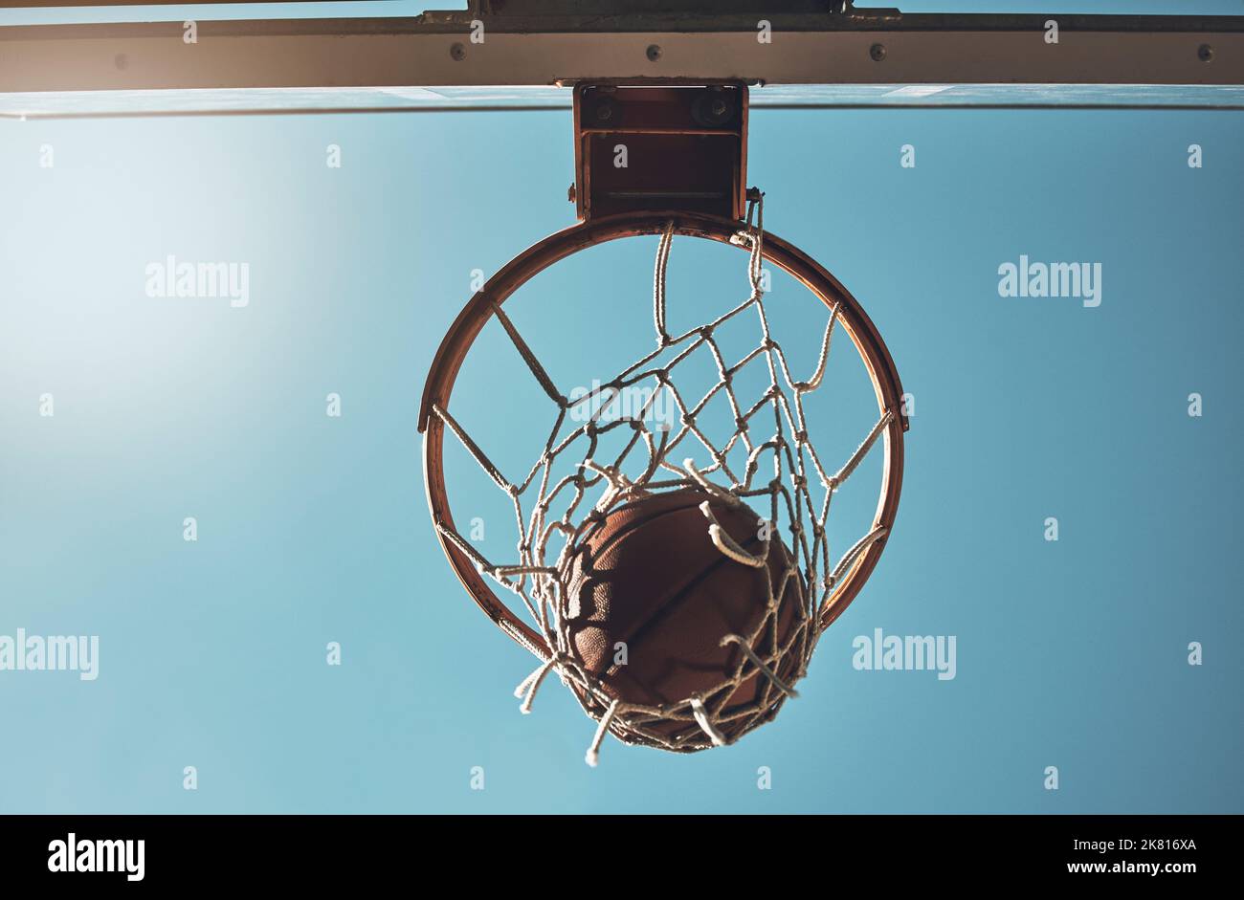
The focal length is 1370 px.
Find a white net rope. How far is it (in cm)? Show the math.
Pixel: (652, 475)
Opposite edges: (637, 743), (757, 202)
Size in the image = sqrt((757 - 637)^2 + (743 - 202)^2) = 554 px
Real size ≈ 55.9 cm
Depth = focal length * real size / size in the image = 1370 * 55.9 / 554 = 138.2 cm
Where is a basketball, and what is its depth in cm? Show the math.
Pixel: (679, 605)
Opposite edges: (570, 556), (796, 658)
Size in the image = sqrt((796 - 570)^2 + (658 - 556)^2) = 248 px
Real size ≈ 23.1 cm
Depth = focal length * real size / size in the image = 1370 * 23.1 / 248 = 127.6 cm
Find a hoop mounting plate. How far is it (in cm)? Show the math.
Pixel: (660, 148)
Opposite edges: (575, 149), (746, 147)
Size in the image = sqrt((746 - 575)^2 + (149 - 147)^2) = 171 px
Real size ≈ 17.4 cm
Depth = focal length * real size / size in the image = 1370 * 17.4 / 171 = 139.4 cm
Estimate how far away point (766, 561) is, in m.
1.27
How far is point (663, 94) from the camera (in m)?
1.37
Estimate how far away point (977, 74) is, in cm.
135.2
